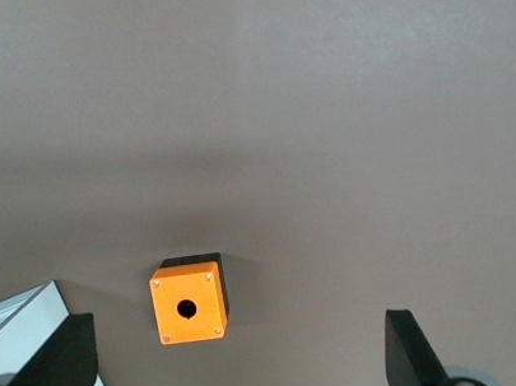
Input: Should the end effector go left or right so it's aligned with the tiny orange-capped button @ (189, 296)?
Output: left
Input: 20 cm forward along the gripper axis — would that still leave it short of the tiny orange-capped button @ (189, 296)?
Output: yes
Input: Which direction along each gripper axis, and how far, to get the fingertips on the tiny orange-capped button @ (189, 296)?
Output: 7.9 cm left, 15.7 cm down, 36.6 cm forward
